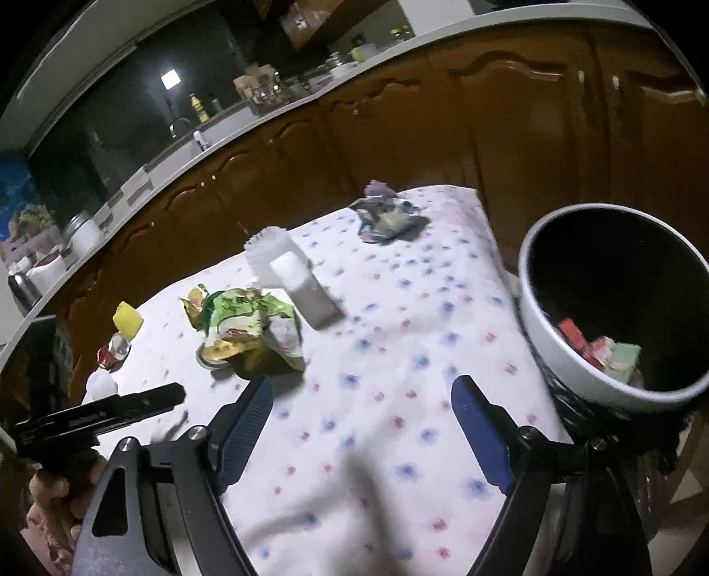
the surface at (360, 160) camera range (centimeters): 124.5
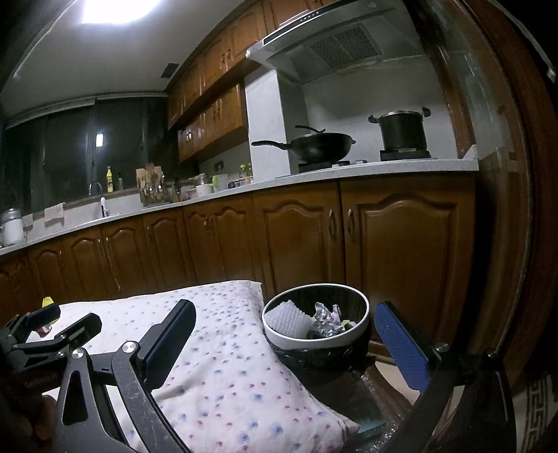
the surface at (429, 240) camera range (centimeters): 54.1
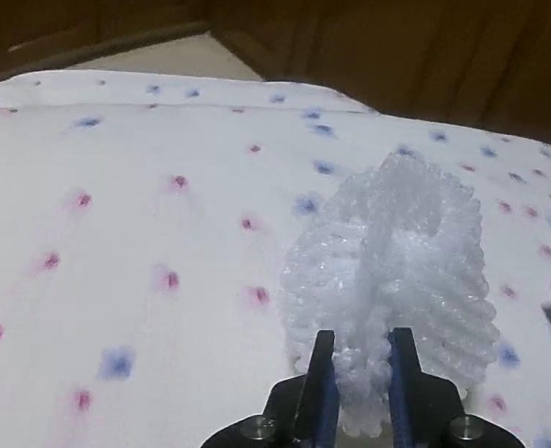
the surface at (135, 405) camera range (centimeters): 15.3
